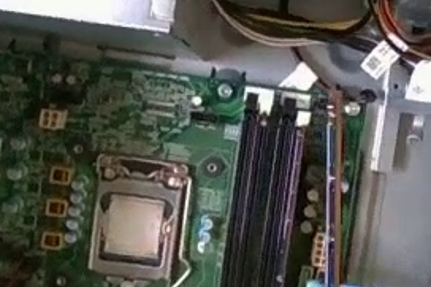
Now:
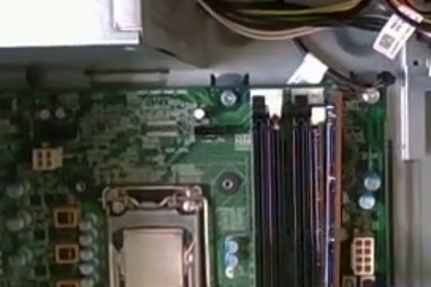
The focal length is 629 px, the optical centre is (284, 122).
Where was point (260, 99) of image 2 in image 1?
[254, 96]
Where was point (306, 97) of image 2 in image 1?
[294, 101]
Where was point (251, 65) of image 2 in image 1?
[248, 64]
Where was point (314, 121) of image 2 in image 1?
[298, 123]
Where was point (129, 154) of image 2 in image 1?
[126, 127]
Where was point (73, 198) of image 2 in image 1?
[69, 159]
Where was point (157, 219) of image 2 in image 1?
[144, 189]
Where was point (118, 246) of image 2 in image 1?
[104, 208]
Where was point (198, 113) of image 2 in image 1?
[196, 100]
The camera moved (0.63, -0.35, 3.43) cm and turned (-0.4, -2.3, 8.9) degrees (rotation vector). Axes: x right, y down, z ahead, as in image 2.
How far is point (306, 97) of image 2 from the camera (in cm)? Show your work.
Match in image 1: (294, 101)
Lens distortion: small
Corrected for the turn = (294, 101) rotated by (0.4, 2.3, -8.9) degrees = (315, 93)
Parallax in x = 315 - 306 = 9 px, too small to triangulate
Estimated depth ≈ 30.2 cm
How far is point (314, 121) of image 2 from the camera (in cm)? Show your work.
Match in image 1: (298, 123)
Lens distortion: small
Corrected for the turn = (298, 123) rotated by (0.4, 2.3, -8.9) degrees = (323, 114)
Parallax in x = 323 - 314 = 9 px, too small to triangulate
Estimated depth ≈ 30.2 cm
